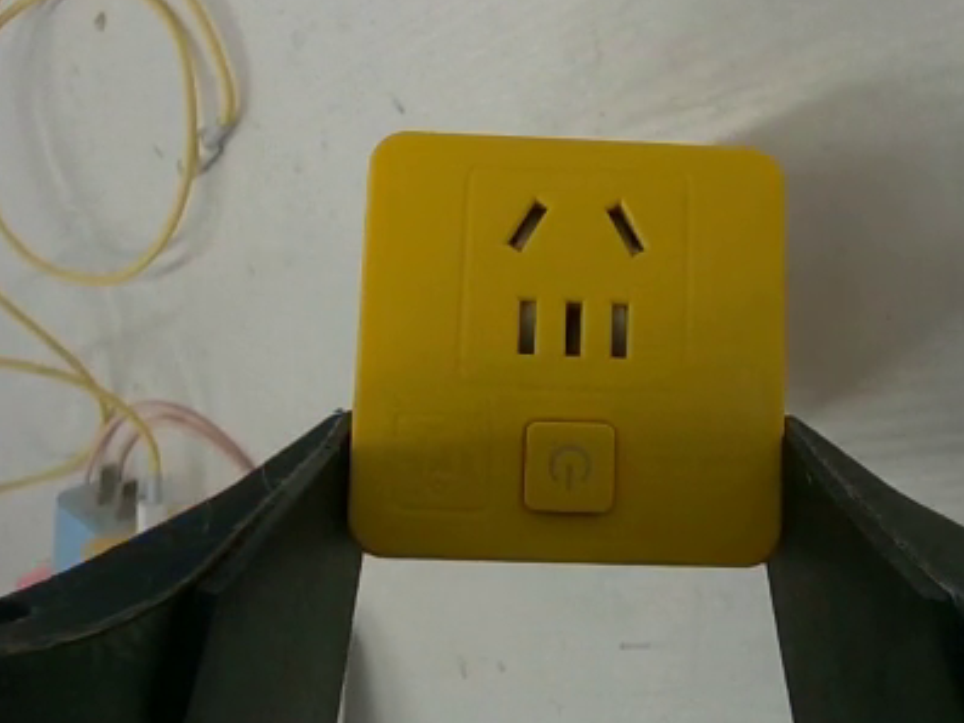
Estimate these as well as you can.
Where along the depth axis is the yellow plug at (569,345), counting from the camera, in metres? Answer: The yellow plug at (569,345) sits about 0.126 metres away.
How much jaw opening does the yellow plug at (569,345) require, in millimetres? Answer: Maybe 55 millimetres.
